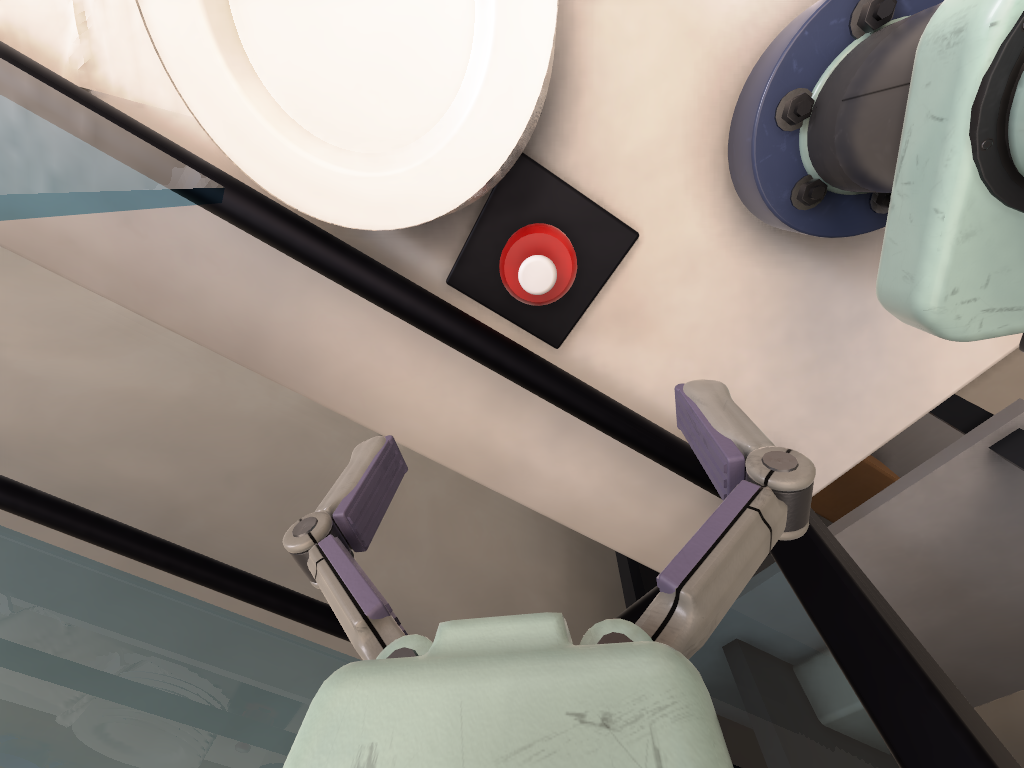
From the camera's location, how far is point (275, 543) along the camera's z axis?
94.4 centimetres

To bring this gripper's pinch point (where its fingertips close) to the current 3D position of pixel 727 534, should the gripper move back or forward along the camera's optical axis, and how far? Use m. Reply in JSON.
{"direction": "back", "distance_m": 0.059}

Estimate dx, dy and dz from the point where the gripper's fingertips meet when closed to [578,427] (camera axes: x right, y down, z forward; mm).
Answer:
(76, 39, 349)

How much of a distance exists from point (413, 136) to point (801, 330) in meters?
0.409

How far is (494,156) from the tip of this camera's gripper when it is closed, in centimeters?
22.0

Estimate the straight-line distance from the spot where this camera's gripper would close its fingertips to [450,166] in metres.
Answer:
0.226

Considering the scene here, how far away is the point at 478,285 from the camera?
0.396 metres

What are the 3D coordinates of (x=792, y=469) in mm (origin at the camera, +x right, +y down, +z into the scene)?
(56, 17, 77)

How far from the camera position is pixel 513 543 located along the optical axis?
1.344 metres

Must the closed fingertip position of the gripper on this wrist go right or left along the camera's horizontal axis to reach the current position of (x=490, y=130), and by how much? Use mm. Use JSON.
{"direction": "left", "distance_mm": 20}

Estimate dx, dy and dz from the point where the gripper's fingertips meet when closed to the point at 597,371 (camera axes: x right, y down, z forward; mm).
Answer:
(91, -29, 312)

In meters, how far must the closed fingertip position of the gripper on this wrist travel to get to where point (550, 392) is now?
0.231

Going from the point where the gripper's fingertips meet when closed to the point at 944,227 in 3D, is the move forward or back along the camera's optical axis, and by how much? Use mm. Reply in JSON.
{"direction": "forward", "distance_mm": 61}

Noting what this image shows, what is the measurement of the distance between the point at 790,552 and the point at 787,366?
0.624ft

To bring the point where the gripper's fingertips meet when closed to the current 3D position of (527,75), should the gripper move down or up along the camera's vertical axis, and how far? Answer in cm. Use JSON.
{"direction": "up", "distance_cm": 20.9}

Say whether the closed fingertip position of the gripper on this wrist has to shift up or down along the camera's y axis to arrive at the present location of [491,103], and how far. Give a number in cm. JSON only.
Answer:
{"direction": "up", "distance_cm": 19.8}

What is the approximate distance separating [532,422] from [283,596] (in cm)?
45.2

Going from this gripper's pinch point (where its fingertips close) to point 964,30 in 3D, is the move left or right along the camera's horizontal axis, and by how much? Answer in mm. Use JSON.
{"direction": "right", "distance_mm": 184}

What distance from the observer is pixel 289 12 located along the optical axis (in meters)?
0.247

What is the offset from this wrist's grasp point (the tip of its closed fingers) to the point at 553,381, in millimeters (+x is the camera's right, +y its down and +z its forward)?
(32, -17, 227)
